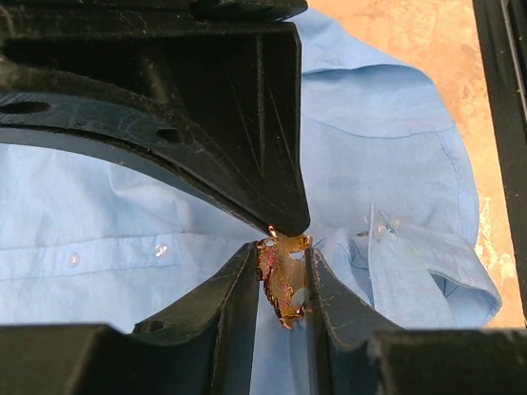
Measured at the fingertips, my distance to the button near (x=160, y=249) is 22.3 cm.
Measured along the approach axis, the fingertips are short of the garment near (x=97, y=242) by 11.3 cm.
